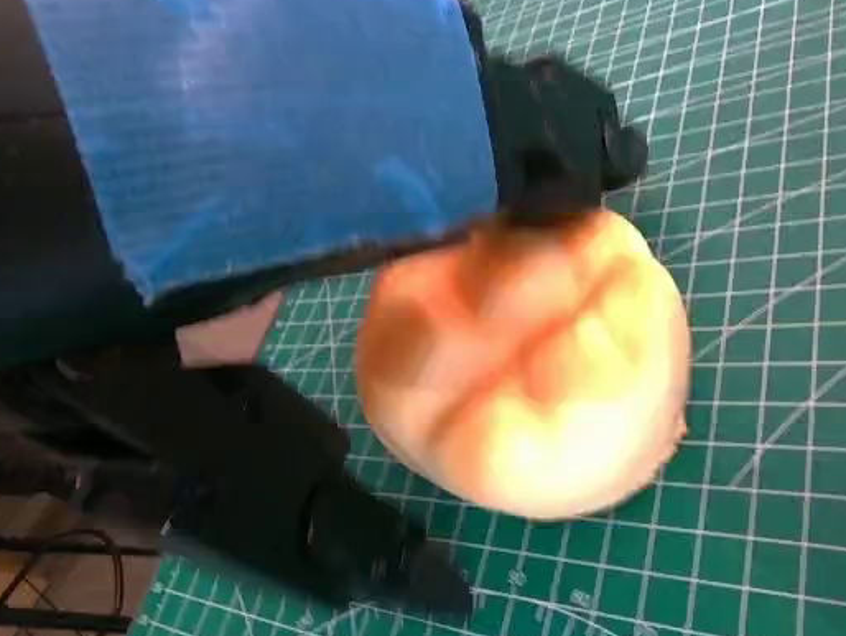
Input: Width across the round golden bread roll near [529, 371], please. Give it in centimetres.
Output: 7.1 cm
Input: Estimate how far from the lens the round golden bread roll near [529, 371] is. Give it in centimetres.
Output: 12.5 cm
